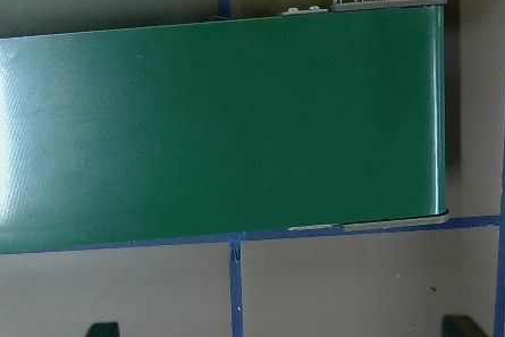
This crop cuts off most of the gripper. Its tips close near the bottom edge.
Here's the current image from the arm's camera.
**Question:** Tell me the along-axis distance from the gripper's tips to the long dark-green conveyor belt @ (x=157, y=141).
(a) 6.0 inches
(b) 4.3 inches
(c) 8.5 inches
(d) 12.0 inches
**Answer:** (c)

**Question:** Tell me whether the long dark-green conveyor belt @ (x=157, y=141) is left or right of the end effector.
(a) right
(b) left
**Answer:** (b)

